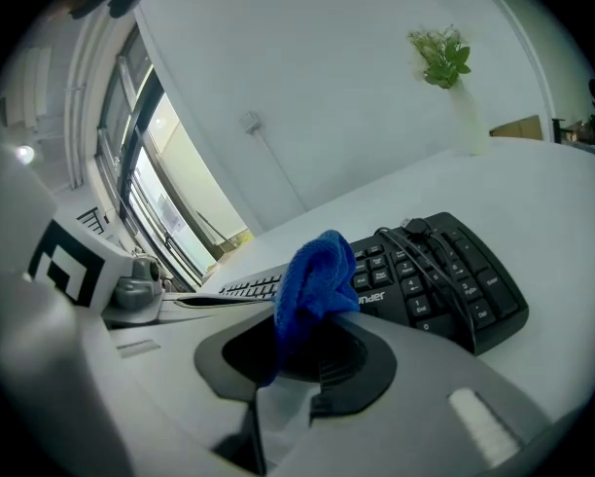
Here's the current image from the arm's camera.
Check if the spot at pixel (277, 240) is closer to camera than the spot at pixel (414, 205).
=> nope
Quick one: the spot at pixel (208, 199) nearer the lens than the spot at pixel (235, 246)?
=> nope
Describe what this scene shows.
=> A gripper is holding a piece of blue fabric above a white table, with a black keyboard and its coiled cable behind it. A white vase with green leaves stands near the far edge of the table. There is a plain pale wall behind, with tall windows or glass doors on the left.
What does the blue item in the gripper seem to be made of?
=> It seems to be made of soft, fluffy fabric, like a microfibre towel.
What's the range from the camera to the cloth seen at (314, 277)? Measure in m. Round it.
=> ~0.08 meters
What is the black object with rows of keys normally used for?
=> Typing on a computer
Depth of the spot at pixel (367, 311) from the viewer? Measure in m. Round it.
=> ~0.11 meters
